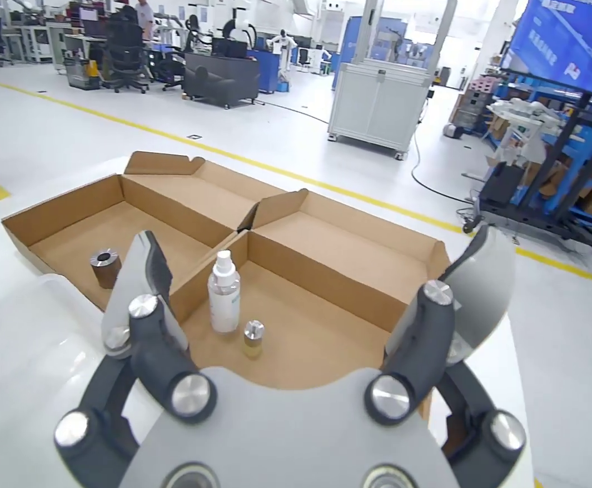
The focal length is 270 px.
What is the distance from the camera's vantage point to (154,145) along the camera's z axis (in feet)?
8.12

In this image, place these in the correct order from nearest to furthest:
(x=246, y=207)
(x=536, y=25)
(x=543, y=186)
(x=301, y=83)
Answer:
(x=246, y=207) → (x=536, y=25) → (x=543, y=186) → (x=301, y=83)

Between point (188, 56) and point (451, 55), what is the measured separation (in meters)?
5.09

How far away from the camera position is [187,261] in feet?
1.57

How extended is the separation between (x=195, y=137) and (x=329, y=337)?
295.6 centimetres

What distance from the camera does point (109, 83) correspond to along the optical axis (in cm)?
387.1

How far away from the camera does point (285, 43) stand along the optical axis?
15.823 feet

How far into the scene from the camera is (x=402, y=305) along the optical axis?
391 mm

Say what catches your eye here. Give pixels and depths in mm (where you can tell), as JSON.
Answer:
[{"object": "small clear spray bottle", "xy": [224, 293]}, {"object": "silver cap", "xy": [254, 337], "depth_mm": 353}]

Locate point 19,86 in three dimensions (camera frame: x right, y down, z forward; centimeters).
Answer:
(-399.0, -222.1, 340.9)

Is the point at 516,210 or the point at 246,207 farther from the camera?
the point at 516,210

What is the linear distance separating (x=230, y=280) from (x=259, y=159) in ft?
7.86

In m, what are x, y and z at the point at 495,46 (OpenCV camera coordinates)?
(3.310, -3.239, 3.794)

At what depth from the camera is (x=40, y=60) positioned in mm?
4657

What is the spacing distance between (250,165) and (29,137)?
2039mm

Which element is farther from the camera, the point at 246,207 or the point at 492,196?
the point at 492,196

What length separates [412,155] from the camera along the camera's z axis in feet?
10.30

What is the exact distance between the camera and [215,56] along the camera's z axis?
370.6 cm
